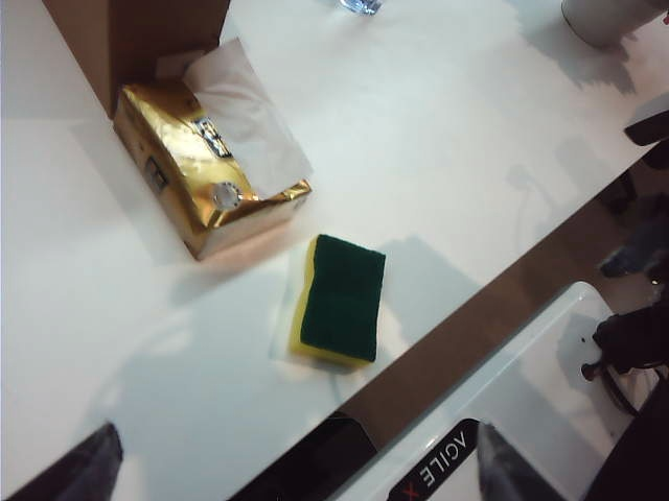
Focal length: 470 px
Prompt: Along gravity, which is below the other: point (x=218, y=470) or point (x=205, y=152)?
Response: point (x=218, y=470)

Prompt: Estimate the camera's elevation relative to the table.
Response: approx. 37.9 centimeters

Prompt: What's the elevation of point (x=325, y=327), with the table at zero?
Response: approx. 2.9 centimeters

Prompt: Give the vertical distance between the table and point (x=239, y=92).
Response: approx. 6.2 centimeters

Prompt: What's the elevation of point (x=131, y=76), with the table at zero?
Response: approx. 5.2 centimeters

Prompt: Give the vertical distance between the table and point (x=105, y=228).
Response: approx. 0.0 centimeters

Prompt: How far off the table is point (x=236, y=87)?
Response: approx. 6.2 centimeters

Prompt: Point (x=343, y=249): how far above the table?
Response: approx. 2.8 centimeters

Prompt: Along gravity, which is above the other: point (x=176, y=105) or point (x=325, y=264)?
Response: point (x=176, y=105)

